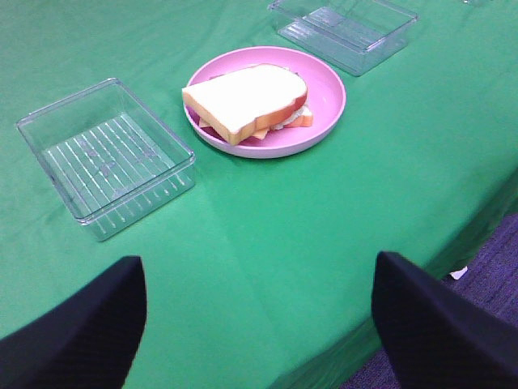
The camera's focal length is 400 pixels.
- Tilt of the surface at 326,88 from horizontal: 36°
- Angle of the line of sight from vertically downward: 38°
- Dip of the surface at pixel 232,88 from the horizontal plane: 6°
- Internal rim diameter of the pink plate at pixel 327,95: 19cm
